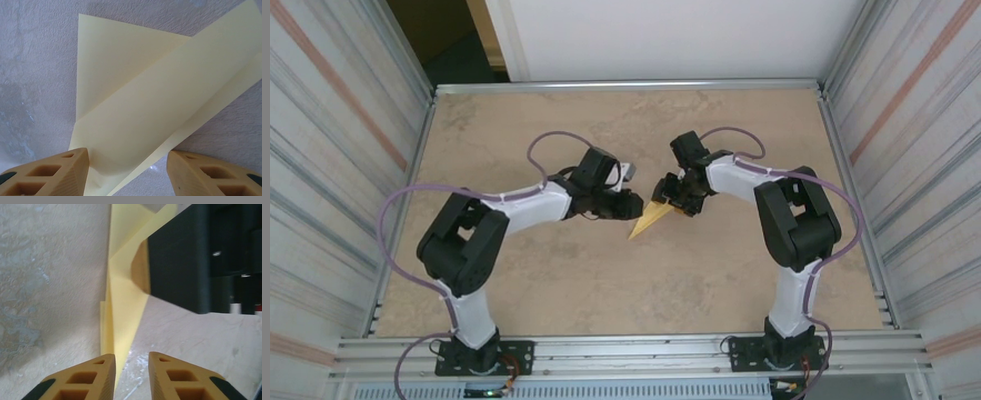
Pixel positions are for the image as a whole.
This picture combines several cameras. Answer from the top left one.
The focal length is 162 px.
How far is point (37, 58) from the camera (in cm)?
10.3
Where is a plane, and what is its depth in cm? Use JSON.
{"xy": [155, 102], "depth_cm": 7.7}
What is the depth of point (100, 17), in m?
0.077
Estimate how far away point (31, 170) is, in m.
0.067
